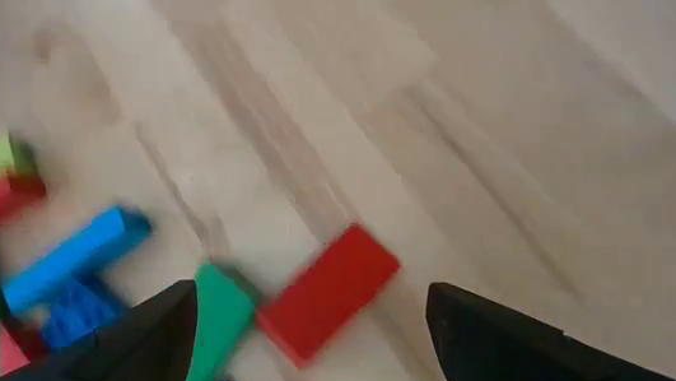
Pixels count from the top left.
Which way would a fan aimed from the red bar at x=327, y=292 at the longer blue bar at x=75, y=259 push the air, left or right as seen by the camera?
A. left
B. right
A. left
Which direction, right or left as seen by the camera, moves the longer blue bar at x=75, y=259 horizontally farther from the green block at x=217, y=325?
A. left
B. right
A. left
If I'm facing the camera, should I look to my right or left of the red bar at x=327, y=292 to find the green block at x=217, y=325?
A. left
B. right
B. right
